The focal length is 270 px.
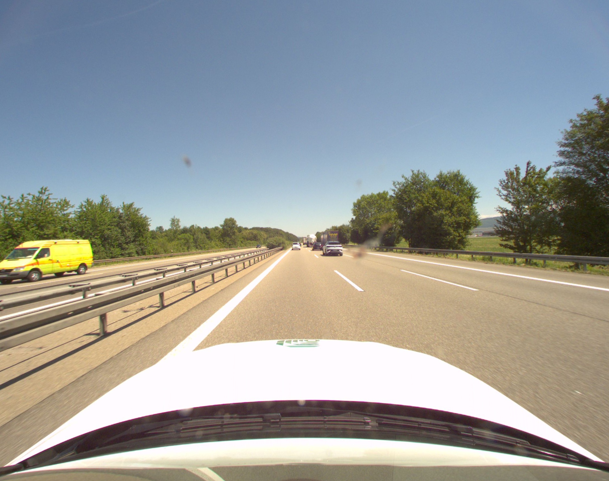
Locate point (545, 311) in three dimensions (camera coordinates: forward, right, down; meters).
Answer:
(5.78, 5.03, 1.46)

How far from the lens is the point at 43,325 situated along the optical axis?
10.2 feet

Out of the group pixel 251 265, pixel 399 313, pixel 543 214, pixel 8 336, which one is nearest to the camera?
pixel 8 336

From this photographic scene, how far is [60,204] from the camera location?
2675cm

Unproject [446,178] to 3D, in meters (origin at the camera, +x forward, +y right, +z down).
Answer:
(35.59, 18.57, -8.03)

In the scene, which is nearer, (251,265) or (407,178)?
(251,265)

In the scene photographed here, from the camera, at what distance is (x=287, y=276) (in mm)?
11709

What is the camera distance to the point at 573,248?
16236 millimetres

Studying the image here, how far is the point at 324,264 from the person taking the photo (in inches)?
694

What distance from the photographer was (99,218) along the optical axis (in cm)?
3343

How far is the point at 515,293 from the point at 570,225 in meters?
14.9

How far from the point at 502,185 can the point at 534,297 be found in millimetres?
20306

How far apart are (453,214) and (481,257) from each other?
10.5m

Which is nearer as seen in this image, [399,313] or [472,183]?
[399,313]

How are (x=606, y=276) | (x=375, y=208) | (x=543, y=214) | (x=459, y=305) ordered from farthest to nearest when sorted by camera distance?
(x=375, y=208) > (x=543, y=214) > (x=606, y=276) > (x=459, y=305)

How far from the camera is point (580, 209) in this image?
15.8 meters

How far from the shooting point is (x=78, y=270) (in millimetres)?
18934

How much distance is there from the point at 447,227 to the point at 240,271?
86.1 feet

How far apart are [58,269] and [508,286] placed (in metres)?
24.6

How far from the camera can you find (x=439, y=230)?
33.4 metres

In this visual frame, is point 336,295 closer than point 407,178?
Yes

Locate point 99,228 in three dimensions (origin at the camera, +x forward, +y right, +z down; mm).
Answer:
(32638, -26058, -1550)

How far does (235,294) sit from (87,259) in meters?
18.9
